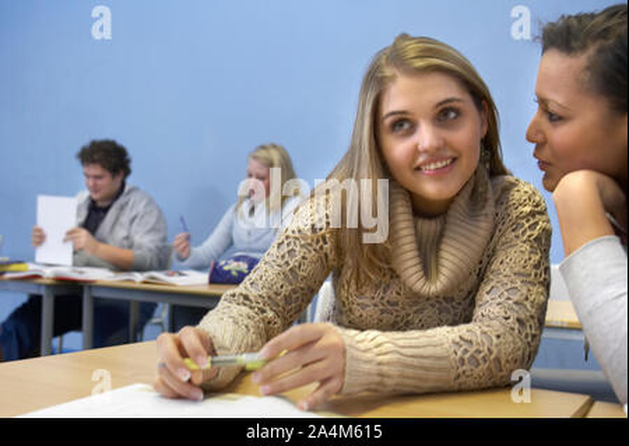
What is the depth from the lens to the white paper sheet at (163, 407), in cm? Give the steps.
Opposite edges: (18, 417), (322, 415)
Actual size parallel to the image plane ≈ 35.7 cm
Size in the image = √((322 - 18)² + (417 - 415)²) = 304 px
Focal length ≈ 620 px
Depth = focal length × actual size / size in the image = 620 × 35.7 / 304 = 72.8 cm
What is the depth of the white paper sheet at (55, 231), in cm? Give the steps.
Opposite edges: (57, 196), (52, 264)
Actual size parallel to the image plane ≈ 31.4 cm
Size in the image = √((57 - 52)² + (264 - 196)²) = 68 px
Depth = focal length × actual size / size in the image = 620 × 31.4 / 68 = 286.3 cm
